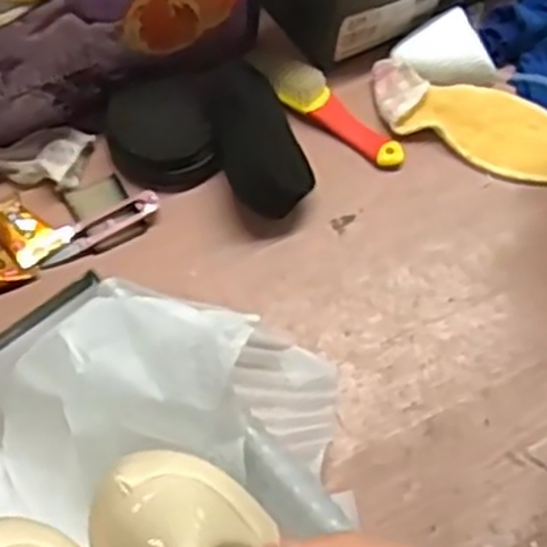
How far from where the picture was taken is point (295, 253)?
0.672 meters

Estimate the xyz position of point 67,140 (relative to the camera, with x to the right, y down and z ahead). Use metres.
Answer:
(-0.163, -0.105, 0.695)

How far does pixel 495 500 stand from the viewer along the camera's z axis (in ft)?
1.910

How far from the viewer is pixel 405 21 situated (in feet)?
2.461

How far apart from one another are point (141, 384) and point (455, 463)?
241 millimetres

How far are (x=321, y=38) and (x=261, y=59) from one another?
0.171 ft

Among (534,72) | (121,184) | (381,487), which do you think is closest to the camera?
(381,487)

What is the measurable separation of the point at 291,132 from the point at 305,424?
0.772ft

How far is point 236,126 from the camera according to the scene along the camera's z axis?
652mm

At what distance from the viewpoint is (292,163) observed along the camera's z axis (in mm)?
672

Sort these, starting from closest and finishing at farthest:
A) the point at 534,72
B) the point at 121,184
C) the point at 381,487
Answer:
the point at 381,487, the point at 121,184, the point at 534,72

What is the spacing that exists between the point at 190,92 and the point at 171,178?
66mm

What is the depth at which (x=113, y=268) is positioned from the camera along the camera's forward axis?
0.651 metres

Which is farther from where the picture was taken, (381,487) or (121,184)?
(121,184)

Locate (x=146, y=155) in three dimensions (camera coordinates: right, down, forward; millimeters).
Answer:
(-96, -89, 671)

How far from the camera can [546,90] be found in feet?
2.457

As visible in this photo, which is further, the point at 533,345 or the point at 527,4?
the point at 527,4

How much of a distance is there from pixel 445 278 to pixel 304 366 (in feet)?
0.428

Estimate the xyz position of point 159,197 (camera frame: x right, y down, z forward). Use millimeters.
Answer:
(-88, -58, 682)

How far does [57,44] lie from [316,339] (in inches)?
11.12

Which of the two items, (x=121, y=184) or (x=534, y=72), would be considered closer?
(x=121, y=184)

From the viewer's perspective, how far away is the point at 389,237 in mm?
683

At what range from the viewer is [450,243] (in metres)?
0.683
